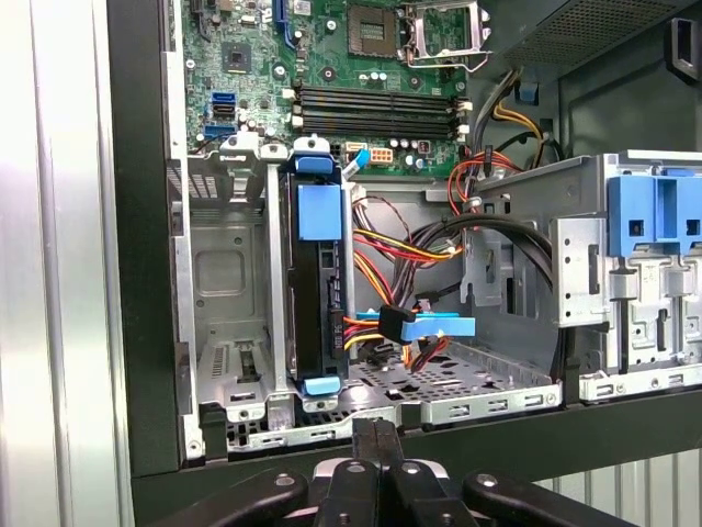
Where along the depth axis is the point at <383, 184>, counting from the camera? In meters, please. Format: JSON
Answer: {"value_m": 0.374}
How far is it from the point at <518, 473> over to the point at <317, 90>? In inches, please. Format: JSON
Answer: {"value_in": 11.6}
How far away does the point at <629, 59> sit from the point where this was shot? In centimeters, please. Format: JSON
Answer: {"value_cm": 33.9}
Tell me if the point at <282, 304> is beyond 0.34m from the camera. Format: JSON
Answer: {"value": false}
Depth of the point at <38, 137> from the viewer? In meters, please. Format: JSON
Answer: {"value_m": 0.310}
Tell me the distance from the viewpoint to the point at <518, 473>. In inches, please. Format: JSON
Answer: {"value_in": 8.7}
